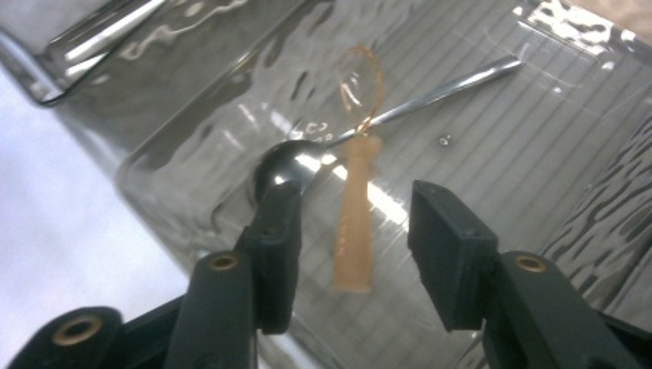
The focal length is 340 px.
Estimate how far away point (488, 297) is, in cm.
7.2
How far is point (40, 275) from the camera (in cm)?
20.0
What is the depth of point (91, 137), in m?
0.227
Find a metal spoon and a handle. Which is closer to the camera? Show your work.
Metal spoon: pixel (291, 162), depth ≈ 19.1 cm
Handle: pixel (351, 257), depth ≈ 16.2 cm
Depths: 16.2 < 19.1
Closer to the camera: handle
